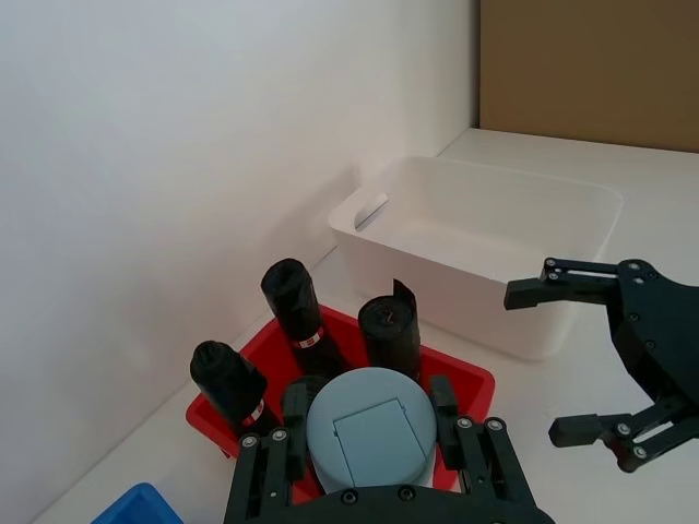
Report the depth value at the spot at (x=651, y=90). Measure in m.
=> 0.716
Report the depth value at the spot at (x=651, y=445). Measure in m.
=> 0.176
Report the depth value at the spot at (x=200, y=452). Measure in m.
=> 0.453
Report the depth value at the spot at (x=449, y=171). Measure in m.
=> 0.599
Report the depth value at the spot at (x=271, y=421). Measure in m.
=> 0.392
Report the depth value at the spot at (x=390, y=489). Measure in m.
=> 0.137
